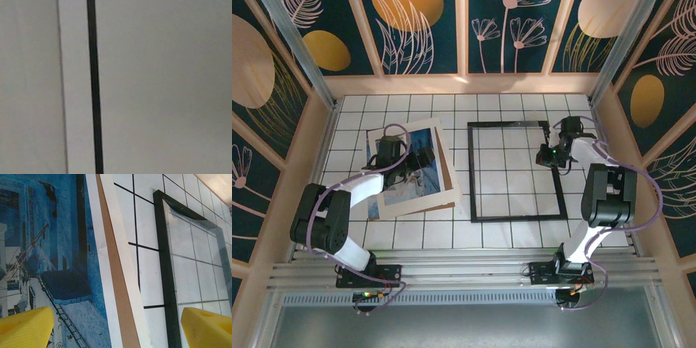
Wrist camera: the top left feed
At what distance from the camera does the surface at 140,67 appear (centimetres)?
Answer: Looks like 13.9 centimetres.
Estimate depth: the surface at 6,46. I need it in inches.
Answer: 6.0 inches.
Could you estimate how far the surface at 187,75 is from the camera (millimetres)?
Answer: Estimated at 135 millimetres.
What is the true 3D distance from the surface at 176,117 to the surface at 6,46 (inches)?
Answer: roughly 3.2 inches
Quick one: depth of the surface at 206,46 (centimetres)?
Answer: 13.3 centimetres from the camera.
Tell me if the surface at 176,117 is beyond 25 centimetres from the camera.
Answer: no
